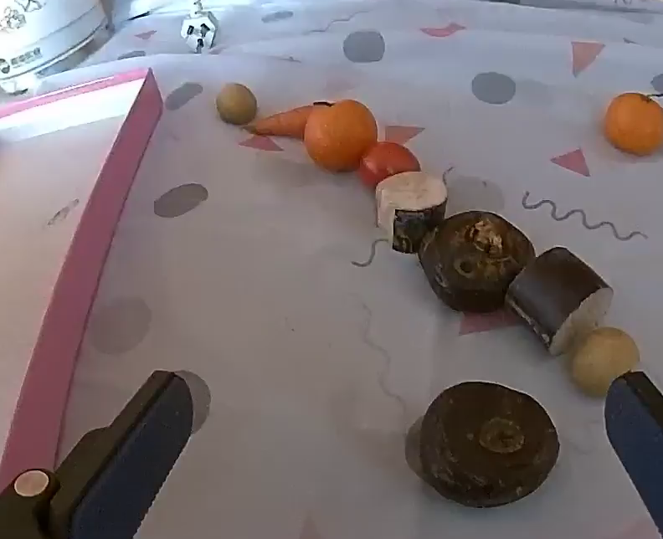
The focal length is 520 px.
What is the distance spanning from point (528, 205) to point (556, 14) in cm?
25.2

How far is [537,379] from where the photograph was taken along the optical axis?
181mm

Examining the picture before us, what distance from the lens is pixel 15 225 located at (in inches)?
10.72

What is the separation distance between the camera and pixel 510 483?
139 millimetres

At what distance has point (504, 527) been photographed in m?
0.145

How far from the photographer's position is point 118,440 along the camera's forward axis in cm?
8.4

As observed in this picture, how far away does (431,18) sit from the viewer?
395 mm

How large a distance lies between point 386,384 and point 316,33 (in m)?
0.320

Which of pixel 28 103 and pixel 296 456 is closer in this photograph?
pixel 296 456

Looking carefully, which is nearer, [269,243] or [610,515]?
[610,515]

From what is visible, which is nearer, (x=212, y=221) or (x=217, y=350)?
(x=217, y=350)

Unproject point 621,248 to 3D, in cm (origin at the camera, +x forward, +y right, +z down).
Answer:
(22.1, 13.9, -0.8)

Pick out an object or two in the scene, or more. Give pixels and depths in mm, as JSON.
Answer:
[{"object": "shallow pink tray", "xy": [108, 175], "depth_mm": 249}, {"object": "tomato", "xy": [388, 162], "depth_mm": 245}, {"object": "dark brown bulb", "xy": [476, 260], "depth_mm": 197}, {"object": "pale round fruit", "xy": [603, 361], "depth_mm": 163}, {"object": "cut white-faced chunk", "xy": [411, 208], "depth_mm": 218}, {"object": "carrot", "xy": [288, 122], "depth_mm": 295}]

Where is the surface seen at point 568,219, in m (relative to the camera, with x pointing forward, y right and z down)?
(0.237, 0.118, -0.024)

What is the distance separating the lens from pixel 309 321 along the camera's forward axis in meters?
0.211

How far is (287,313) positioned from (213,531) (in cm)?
9.5

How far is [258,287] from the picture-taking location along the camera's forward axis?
225mm

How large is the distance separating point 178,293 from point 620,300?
0.643 feet
